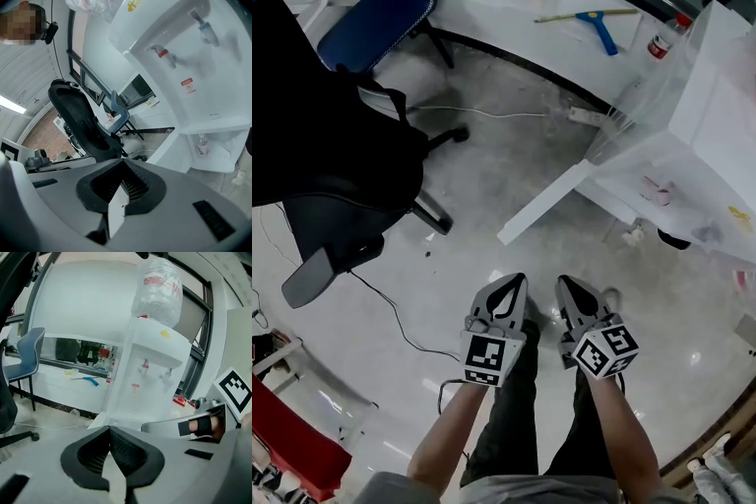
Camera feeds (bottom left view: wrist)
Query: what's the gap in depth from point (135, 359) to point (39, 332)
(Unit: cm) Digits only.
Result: 11.7
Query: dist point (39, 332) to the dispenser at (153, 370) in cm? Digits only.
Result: 92.1
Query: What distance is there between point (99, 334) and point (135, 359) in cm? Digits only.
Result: 77.7
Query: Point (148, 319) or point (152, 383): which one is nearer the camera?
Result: point (148, 319)
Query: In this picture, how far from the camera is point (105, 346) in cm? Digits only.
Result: 117.0
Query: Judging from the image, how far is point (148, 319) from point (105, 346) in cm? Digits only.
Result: 99.1
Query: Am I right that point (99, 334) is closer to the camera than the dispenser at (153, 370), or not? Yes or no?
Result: no
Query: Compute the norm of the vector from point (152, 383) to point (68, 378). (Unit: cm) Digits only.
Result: 66.8
